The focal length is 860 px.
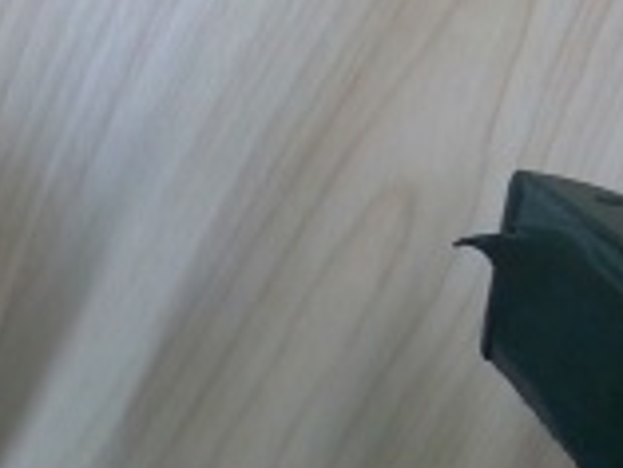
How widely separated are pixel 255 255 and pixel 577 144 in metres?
0.051

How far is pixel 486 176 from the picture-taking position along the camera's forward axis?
0.140 metres

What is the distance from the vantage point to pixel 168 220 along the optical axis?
0.141 m

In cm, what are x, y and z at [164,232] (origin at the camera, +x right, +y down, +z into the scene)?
(-2.4, 0.0, 14.0)

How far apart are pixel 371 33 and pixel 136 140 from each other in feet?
0.138

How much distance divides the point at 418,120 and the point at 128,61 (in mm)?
49

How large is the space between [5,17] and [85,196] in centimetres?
3.8

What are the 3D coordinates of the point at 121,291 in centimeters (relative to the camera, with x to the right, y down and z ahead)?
(-3.1, 0.9, 13.9)

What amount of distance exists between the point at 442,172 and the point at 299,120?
2.4 cm

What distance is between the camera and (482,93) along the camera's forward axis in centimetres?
14.3

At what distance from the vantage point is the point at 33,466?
134 millimetres

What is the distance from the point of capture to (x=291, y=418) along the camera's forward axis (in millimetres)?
134

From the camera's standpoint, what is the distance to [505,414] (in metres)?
0.133

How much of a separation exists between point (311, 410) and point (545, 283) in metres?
0.047

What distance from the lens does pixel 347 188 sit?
5.53 inches

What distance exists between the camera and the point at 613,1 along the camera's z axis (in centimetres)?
14.4

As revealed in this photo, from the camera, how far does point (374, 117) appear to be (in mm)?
143

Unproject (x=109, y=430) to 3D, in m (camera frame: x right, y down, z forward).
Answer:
(-0.032, 0.032, 0.135)
